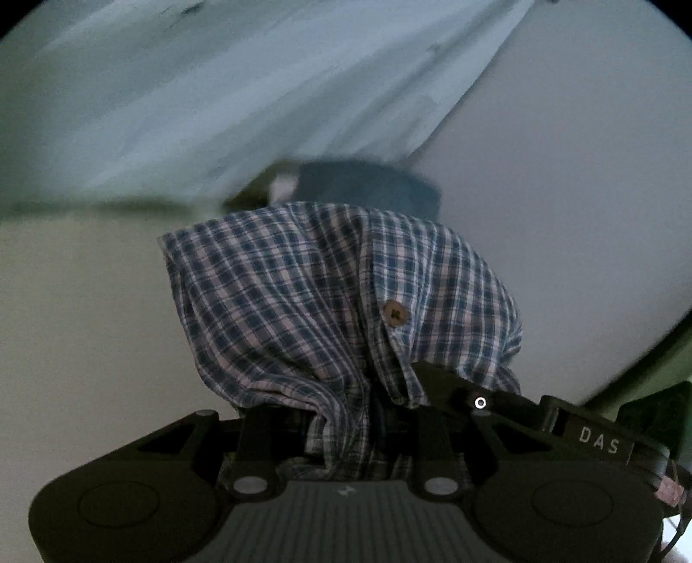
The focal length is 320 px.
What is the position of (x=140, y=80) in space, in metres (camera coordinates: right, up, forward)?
(-0.240, 0.278, 0.251)

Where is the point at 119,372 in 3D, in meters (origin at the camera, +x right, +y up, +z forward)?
(-0.241, -0.063, 0.285)

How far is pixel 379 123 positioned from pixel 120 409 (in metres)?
0.59

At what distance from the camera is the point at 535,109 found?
0.46 m

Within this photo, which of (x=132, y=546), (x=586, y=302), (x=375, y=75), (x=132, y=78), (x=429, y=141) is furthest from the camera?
(x=429, y=141)

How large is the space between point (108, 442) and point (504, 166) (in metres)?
0.73

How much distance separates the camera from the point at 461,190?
57.0 cm

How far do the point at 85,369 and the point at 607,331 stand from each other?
0.83 m

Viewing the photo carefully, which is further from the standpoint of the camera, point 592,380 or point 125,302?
point 592,380

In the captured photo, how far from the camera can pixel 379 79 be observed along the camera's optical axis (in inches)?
16.94

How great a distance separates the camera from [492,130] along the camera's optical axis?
1.675ft

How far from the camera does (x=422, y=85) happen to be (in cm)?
47.7

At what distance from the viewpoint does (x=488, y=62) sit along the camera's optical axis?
0.46m

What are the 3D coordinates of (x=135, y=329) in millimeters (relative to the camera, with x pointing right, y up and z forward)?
(-248, -19, 330)

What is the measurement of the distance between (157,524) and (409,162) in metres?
0.70

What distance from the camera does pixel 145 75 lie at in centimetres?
24.7

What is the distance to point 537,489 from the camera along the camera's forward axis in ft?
0.16

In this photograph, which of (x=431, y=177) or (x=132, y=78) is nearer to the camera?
(x=132, y=78)

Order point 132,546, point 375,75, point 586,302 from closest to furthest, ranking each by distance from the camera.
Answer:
point 132,546
point 375,75
point 586,302

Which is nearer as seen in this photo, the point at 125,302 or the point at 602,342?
the point at 125,302

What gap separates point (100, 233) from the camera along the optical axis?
0.37m

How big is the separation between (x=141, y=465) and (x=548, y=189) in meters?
0.67

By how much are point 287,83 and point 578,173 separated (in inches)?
21.24
